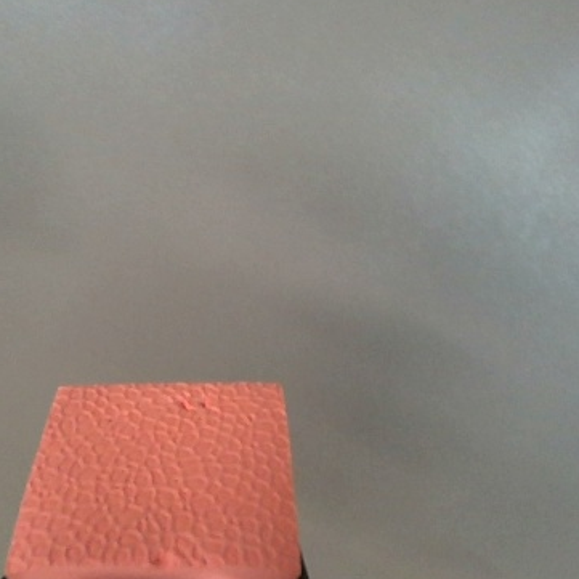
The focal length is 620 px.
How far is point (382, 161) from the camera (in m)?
0.35
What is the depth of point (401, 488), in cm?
45.5
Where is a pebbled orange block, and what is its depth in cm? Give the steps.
Pixel: (154, 563)
Edges: (10, 553), (299, 553)
Apparent size = 299 − 10 = 289 px
True size ≈ 5.7 cm
Distance = focal length × true size ÷ apparent size = 620 × 5.7 ÷ 289 = 12.2 cm
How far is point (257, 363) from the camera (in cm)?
41.2
